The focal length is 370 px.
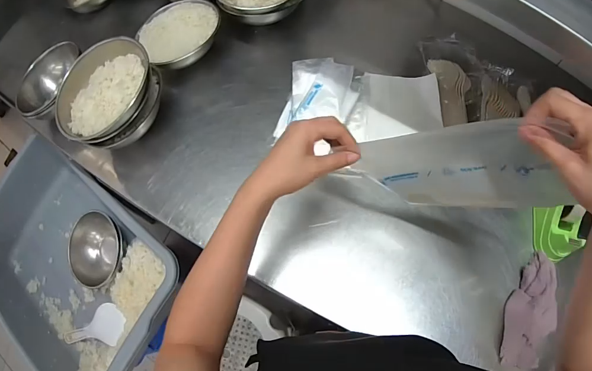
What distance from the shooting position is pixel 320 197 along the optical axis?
556 mm

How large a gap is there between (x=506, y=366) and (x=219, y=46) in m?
0.745

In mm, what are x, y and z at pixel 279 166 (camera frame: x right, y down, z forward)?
(-17, -19, 367)

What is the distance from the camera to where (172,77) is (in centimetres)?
64.4

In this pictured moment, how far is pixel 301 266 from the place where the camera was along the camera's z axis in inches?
20.51

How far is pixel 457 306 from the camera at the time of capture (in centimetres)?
47.0

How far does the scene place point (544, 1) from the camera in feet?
0.819

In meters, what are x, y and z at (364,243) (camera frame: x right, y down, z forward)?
(0.099, 0.083, 0.519)

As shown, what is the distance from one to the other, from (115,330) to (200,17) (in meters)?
0.624

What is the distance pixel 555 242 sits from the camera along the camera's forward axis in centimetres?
45.3

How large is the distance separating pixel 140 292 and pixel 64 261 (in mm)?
342

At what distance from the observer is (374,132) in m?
0.568

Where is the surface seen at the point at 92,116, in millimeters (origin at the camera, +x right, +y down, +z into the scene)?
(-319, -116, 498)

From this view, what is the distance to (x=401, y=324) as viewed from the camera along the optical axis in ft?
1.541

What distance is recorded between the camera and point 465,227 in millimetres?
520

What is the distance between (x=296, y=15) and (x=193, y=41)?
282 millimetres
